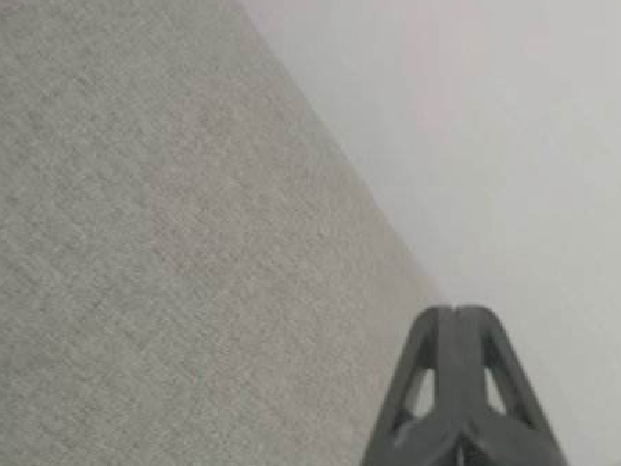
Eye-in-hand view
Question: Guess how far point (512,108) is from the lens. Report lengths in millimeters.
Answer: 526 millimeters

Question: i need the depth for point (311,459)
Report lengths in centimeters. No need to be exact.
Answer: 25 centimeters

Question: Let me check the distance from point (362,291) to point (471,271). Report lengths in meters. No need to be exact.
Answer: 0.31 meters

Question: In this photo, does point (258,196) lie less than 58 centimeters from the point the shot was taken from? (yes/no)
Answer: yes

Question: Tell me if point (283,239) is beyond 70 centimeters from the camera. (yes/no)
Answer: no

